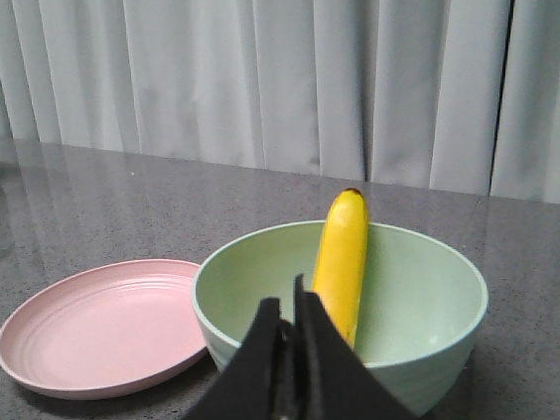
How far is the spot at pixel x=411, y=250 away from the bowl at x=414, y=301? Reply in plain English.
Measured point to point, the spot at pixel x=411, y=250 and the bowl at x=414, y=301 are 4.1 cm apart.
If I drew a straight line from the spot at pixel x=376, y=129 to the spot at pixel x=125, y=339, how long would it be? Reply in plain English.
The direct distance between the spot at pixel x=376, y=129 and the spot at pixel x=125, y=339 works out to 53.1 cm.
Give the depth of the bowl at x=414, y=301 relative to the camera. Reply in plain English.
The image puts the bowl at x=414, y=301 at a depth of 40.3 cm.
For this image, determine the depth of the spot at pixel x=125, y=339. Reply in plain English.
The distance between the lens and the spot at pixel x=125, y=339 is 44.2 cm.
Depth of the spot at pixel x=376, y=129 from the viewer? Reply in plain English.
As far as I can tell, the spot at pixel x=376, y=129 is 80.4 cm from the camera.
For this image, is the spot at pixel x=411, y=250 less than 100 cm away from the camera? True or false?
true
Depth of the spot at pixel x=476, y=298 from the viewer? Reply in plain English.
From the lens, the spot at pixel x=476, y=298 is about 32.3 cm away.
